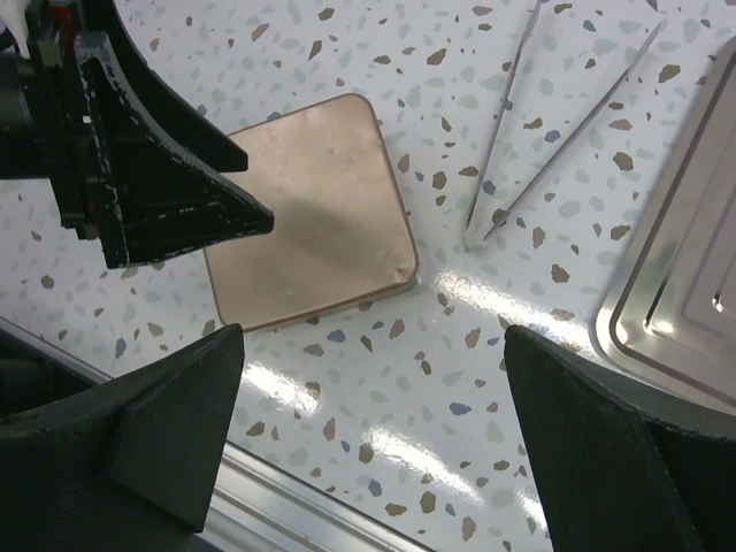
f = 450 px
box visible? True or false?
True
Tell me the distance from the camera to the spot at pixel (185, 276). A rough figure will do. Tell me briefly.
About 48 cm from the camera.
